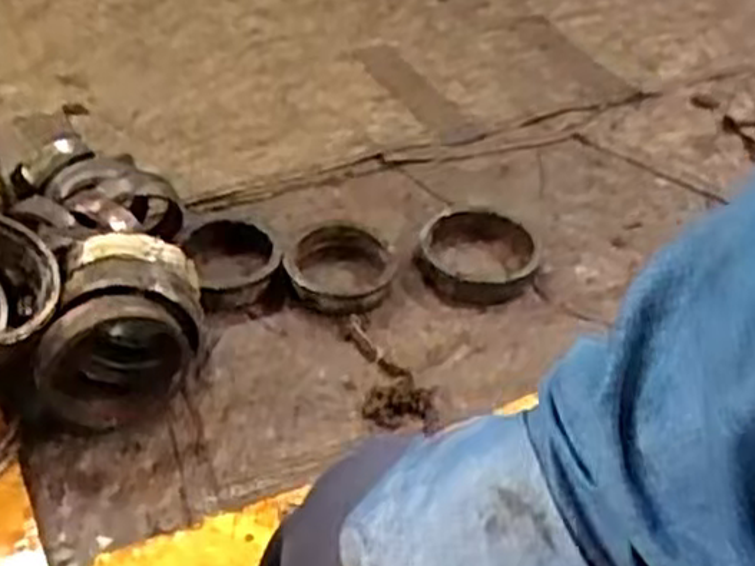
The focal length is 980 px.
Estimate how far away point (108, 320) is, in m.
0.96
